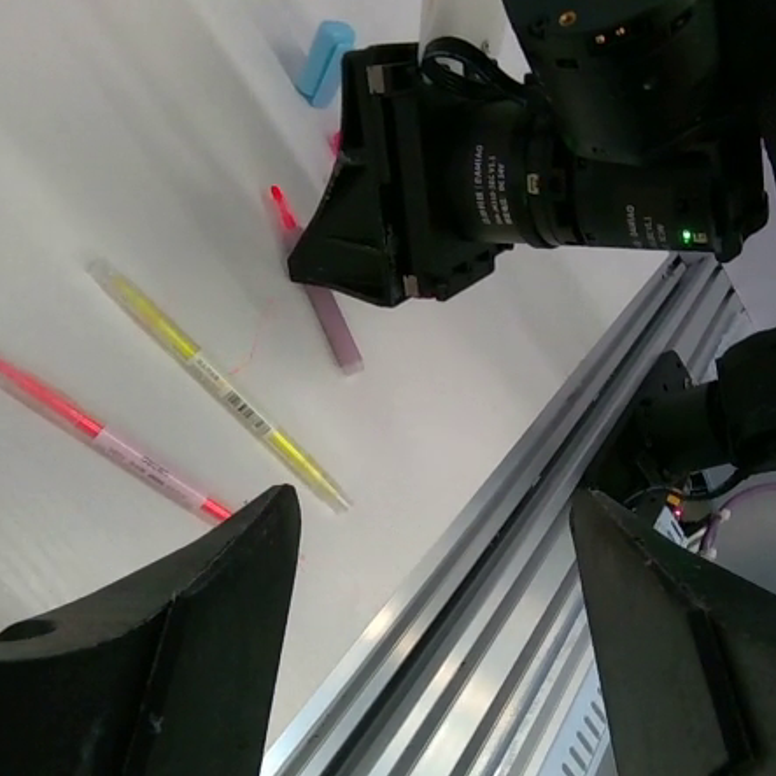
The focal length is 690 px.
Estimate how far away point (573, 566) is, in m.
0.44
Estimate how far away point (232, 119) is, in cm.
35.2
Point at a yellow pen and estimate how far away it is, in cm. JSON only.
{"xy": [119, 288], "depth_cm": 28.6}
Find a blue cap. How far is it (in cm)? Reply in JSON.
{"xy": [317, 83], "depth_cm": 38.4}
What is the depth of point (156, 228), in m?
0.31
